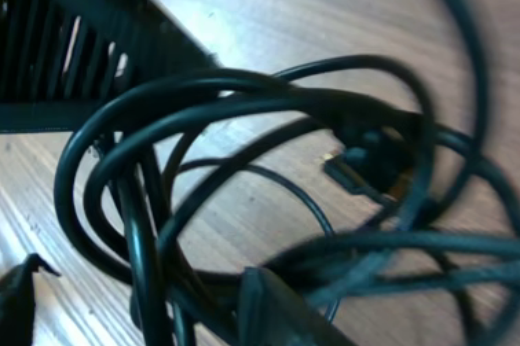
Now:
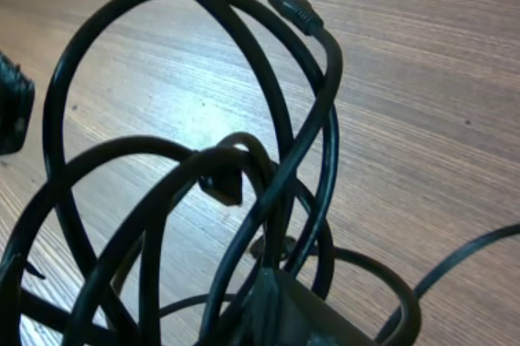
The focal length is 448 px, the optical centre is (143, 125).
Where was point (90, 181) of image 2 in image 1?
hidden
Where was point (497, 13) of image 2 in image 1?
out of view
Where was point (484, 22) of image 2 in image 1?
out of view
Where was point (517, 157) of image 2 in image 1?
[518, 72]
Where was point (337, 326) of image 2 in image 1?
on the gripper
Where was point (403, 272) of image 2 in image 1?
hidden
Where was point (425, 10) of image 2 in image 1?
out of view
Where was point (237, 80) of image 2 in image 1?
out of view
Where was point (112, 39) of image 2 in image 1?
out of view
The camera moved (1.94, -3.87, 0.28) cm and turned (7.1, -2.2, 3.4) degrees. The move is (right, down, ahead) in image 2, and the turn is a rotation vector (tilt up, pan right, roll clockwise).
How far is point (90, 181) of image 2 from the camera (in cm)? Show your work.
In image 1: hidden, so can't triangulate
Depth ~ 52.8 cm
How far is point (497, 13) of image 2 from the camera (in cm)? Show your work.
In image 1: out of view, so can't triangulate
Depth ~ 35.6 cm
